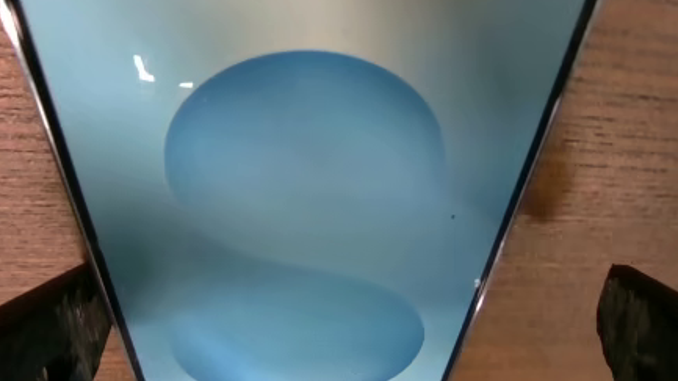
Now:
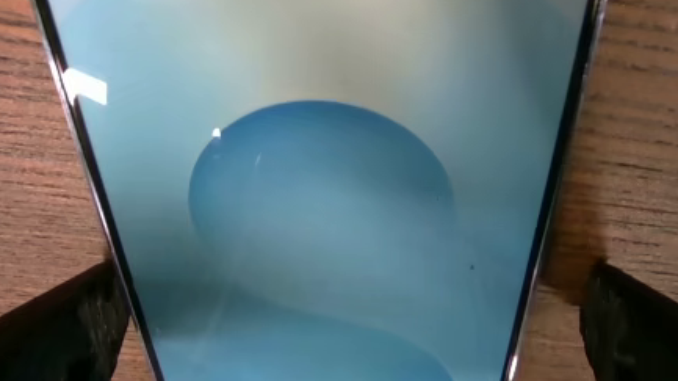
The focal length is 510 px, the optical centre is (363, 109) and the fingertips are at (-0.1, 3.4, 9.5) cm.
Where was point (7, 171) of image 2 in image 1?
[1, 139]
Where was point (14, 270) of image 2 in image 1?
[15, 241]
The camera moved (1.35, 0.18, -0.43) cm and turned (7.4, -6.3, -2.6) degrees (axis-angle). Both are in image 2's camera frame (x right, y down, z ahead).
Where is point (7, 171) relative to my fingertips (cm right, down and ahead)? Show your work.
Match in image 1: (1, 139)
Lens distortion: small
With the camera's turn undone = (1, 139) rotated by (-7.4, 6.3, 2.6) degrees = (73, 187)
Disparity in x = 73 - 7 = 66 px
Pixels from centre = 73 - 363 = -290 px
Depth = (focal length * move right - pixels from centre * move ahead) / disparity = (510 * 1.35 - (-290) * (-0.43)) / 66 = (688.5 - 124.7) / 66 = 563.8 / 66 = 8.5 cm
Right of the camera = (x - centre x) * depth / focal length = (7 - 363) * 8.5 / 510 = -5.9 cm
Down from the camera = (y - centre y) * depth / focal length = (171 - 109) * 8.5 / 510 = 1.0 cm
Offset = (right, down, depth) - fingertips = (-5.9, 1.0, 8.5) - (-0.1, 3.4, 9.5) = (-5.8, -2.4, -1.0) cm
Between the fingers? no
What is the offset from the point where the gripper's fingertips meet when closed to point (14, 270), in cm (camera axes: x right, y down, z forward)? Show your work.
Match in image 1: (15, 241)
Lens distortion: small
With the camera's turn undone = (15, 241) rotated by (-7.4, 6.3, 2.6) degrees = (73, 288)
Disparity in x = 73 - 14 = 59 px
Pixels from centre = 73 - 363 = -290 px
Depth = (focal length * move right - pixels from centre * move ahead) / disparity = (510 * 1.35 - (-290) * (-0.43)) / 59 = (688.5 - 124.7) / 59 = 563.8 / 59 = 9.6 cm
Right of the camera = (x - centre x) * depth / focal length = (14 - 363) * 9.6 / 510 = -6.6 cm
Down from the camera = (y - centre y) * depth / focal length = (270 - 109) * 9.6 / 510 = 3.0 cm
Offset = (right, down, depth) - fingertips = (-6.6, 3.0, 9.6) - (-0.1, 3.4, 9.5) = (-6.5, -0.4, 0.1) cm
Between the fingers? no
